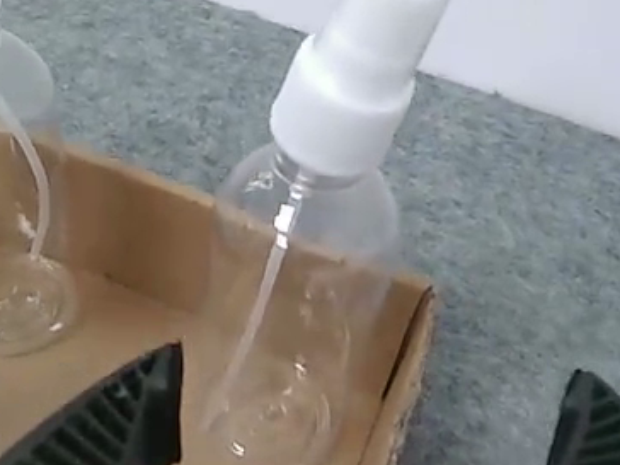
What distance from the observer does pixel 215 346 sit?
245 millimetres

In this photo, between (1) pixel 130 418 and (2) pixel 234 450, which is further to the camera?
(2) pixel 234 450

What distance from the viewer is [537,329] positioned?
0.902 ft

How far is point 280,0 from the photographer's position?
37.6cm

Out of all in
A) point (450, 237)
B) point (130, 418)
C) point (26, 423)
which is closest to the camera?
point (130, 418)

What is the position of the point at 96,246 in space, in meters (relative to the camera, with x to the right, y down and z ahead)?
(-0.070, 0.005, 0.249)

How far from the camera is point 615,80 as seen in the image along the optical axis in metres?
0.348

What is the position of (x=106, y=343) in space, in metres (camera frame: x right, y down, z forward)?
(-0.065, 0.035, 0.242)

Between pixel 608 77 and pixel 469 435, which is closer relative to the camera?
pixel 469 435

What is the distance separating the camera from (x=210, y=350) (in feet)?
0.801

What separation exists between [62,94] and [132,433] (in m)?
0.256

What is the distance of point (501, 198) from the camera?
0.317m

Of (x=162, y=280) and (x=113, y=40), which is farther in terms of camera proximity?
(x=113, y=40)

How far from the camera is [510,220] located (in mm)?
309

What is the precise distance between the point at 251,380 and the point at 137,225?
0.198ft

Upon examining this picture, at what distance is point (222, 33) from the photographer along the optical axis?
375mm

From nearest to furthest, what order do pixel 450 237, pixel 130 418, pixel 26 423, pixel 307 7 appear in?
pixel 130 418 < pixel 26 423 < pixel 450 237 < pixel 307 7

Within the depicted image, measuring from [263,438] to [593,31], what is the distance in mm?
227

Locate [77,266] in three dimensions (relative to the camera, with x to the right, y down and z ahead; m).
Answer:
(-0.079, 0.012, 0.256)

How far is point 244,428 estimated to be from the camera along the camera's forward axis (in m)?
0.229

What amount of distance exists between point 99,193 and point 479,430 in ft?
0.458

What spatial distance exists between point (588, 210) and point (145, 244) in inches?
7.17

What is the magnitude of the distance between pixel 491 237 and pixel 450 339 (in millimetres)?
54
